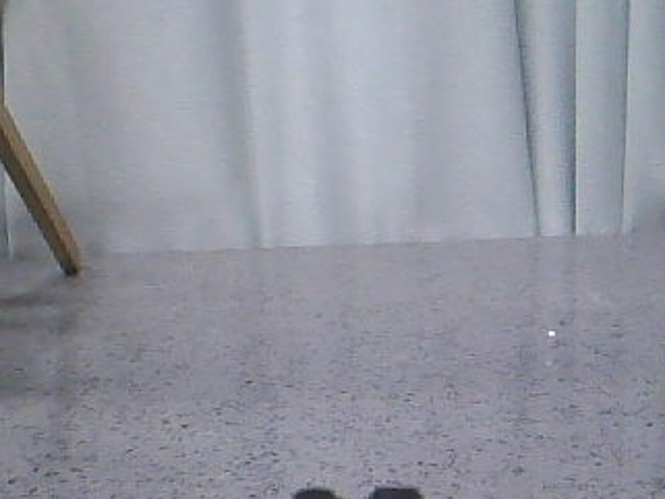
The real-world distance between the spot at x=199, y=32 and the grey speckled tabletop at x=421, y=373 is approximately 32.6 centimetres.
From the camera's viewpoint, the farther of the spot at x=508, y=439 and the grey speckled tabletop at x=421, y=373 is the grey speckled tabletop at x=421, y=373.
The estimated depth of the spot at x=56, y=365 from the camera is 52.6 centimetres.
Measured from the camera, the spot at x=539, y=139 is 71.6 centimetres away.
